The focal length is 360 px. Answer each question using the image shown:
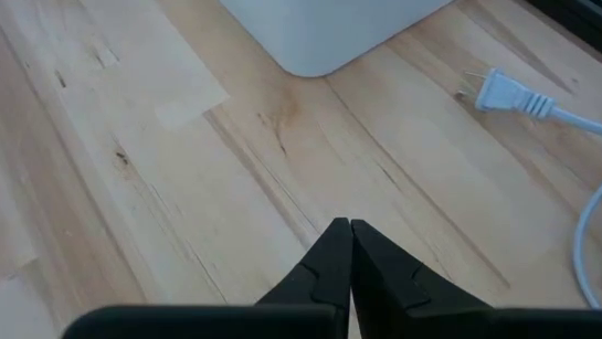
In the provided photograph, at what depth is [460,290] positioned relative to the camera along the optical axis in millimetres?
62

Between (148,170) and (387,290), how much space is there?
178mm

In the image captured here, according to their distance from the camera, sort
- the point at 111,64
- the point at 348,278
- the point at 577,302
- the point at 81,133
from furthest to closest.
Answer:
the point at 111,64, the point at 81,133, the point at 577,302, the point at 348,278

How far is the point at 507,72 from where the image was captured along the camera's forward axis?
0.23 m

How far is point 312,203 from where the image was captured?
0.20 meters

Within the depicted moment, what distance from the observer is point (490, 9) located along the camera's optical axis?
0.26m

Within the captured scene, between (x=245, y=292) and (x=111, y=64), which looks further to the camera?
(x=111, y=64)

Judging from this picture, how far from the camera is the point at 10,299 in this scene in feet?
0.59

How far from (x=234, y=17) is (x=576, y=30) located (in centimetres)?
24.3

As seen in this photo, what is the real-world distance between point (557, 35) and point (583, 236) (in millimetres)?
150

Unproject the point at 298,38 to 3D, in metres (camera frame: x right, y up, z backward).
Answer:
(-0.001, 0.074, -0.202)

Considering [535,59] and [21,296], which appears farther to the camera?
[535,59]

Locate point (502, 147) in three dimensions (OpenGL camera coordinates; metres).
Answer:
(0.120, 0.013, -0.208)

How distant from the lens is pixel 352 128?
0.712 feet

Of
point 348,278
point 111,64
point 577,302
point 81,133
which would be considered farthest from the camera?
point 111,64

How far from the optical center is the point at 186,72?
0.24 m

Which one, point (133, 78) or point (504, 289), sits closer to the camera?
point (504, 289)

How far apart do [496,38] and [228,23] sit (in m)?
0.19

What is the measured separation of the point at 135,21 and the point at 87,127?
9.0 centimetres

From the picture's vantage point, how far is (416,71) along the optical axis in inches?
9.28

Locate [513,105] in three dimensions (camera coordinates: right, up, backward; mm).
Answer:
(124, 37, -204)

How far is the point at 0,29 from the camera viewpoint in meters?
0.26

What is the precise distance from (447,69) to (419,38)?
0.03 m
